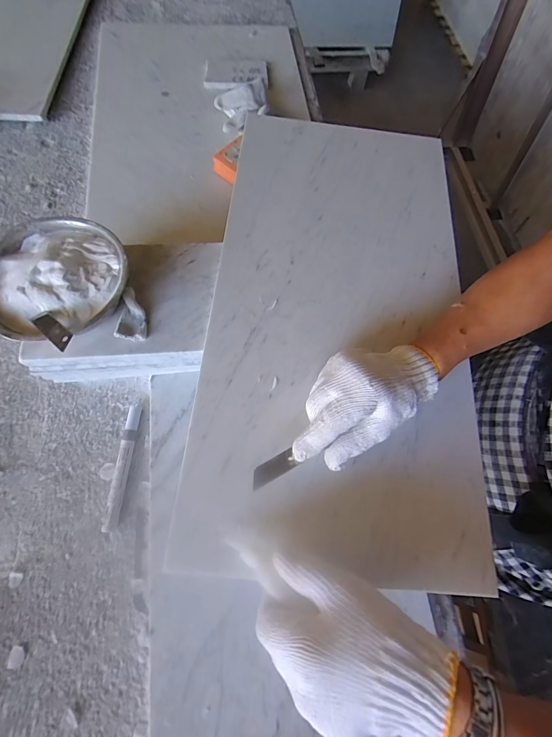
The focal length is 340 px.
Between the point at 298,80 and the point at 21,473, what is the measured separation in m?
0.848

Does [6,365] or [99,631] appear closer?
[99,631]

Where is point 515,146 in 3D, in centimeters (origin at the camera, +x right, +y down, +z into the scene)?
(102.2, -94.3, 137.6)

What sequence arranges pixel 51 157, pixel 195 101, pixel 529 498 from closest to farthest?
pixel 529 498 → pixel 51 157 → pixel 195 101

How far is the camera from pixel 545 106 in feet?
3.661

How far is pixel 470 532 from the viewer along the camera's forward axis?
317 millimetres

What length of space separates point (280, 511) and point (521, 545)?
0.283 m

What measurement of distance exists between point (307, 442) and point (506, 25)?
1877mm

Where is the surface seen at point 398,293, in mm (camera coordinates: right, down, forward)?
(153, -93, 410)

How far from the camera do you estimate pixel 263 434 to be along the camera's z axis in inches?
13.59

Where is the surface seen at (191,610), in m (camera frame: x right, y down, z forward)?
(-0.087, 0.255, 0.361)

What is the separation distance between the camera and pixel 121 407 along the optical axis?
446 millimetres

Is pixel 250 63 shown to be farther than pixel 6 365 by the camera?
Yes

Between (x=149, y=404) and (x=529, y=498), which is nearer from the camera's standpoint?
(x=529, y=498)

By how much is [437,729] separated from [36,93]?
965mm

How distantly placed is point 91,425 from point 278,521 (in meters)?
0.276

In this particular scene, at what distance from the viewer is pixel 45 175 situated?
0.570 meters

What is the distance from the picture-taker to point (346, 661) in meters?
0.216

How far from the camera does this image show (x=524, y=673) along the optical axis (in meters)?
0.465

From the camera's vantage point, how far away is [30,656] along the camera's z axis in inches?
13.94

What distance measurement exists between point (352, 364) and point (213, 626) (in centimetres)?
31.0

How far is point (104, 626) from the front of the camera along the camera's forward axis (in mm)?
364

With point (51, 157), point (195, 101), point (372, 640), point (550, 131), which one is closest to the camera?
point (372, 640)
